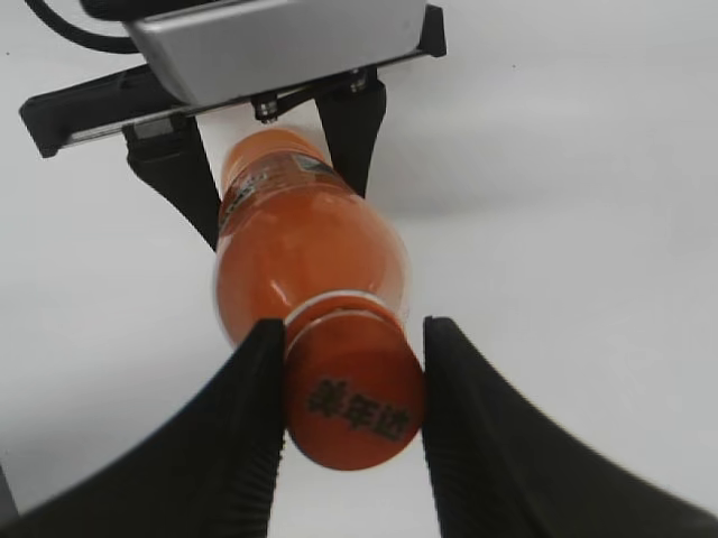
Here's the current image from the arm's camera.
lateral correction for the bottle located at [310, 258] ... Left.
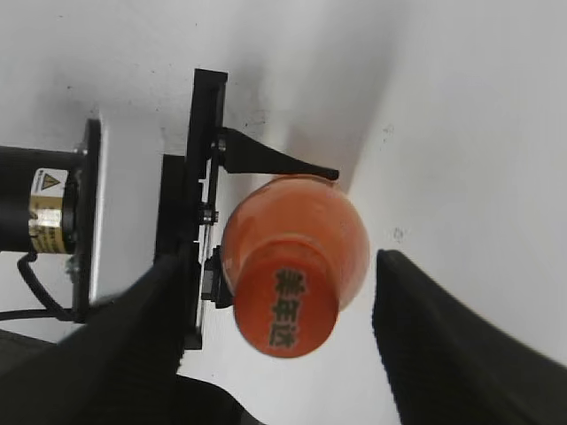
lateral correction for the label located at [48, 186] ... Left.
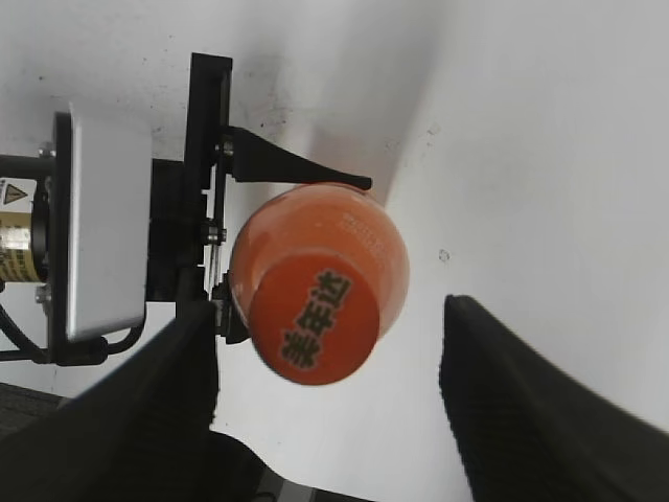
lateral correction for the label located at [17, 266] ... Left.
